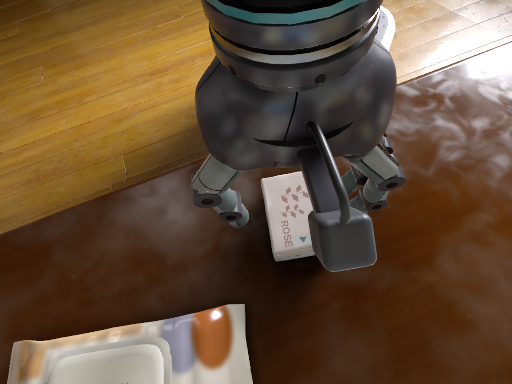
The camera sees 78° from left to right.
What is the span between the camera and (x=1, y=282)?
289mm

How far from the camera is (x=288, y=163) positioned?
146 mm

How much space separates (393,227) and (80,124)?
1400mm

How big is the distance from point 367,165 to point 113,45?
1734 millimetres

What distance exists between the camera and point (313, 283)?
25.6cm

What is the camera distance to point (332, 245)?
102mm

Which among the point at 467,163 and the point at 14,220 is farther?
the point at 14,220

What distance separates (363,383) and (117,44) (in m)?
1.763

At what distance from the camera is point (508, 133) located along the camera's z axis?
29.8cm

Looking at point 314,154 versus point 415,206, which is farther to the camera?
point 415,206

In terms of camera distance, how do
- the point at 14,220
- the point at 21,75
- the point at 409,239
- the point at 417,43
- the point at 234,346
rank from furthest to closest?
1. the point at 21,75
2. the point at 417,43
3. the point at 14,220
4. the point at 409,239
5. the point at 234,346

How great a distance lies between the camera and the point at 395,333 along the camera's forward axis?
0.762ft

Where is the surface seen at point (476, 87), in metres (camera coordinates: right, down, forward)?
(0.231, -0.109, 0.328)

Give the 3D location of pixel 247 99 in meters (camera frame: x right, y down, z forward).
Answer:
(-0.003, -0.034, 0.116)

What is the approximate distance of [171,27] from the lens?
156.6 centimetres

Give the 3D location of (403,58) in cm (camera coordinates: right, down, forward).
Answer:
(60.4, -54.6, 128.3)

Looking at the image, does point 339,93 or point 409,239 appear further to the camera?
point 409,239

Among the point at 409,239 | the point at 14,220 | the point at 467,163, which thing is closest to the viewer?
the point at 409,239

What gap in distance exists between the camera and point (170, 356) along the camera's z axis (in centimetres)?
22.2

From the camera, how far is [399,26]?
137.3cm

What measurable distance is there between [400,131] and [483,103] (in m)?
0.091

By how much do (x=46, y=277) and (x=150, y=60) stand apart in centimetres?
140.1

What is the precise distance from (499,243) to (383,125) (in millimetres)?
190
